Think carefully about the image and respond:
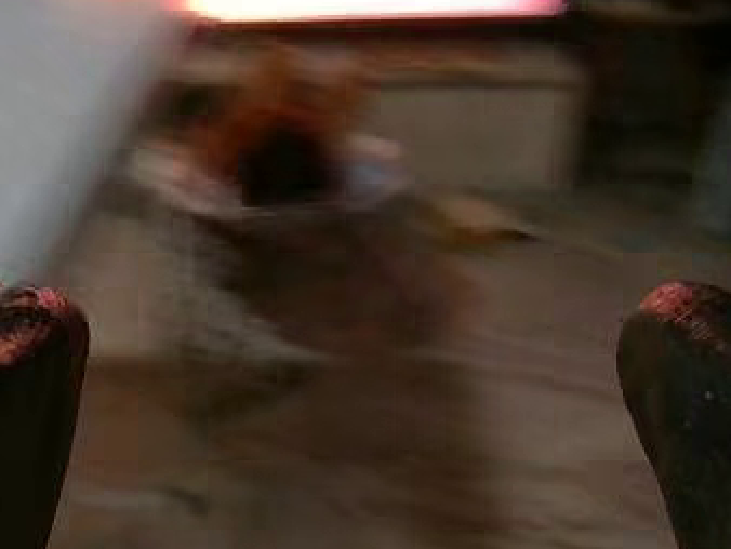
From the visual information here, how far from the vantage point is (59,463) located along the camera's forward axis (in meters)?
0.092

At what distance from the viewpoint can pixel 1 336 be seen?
0.238 feet

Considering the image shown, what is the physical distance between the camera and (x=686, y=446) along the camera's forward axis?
9.1cm

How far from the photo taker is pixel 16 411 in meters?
0.076

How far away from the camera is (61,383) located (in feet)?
0.283

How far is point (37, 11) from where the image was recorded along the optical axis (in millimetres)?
817
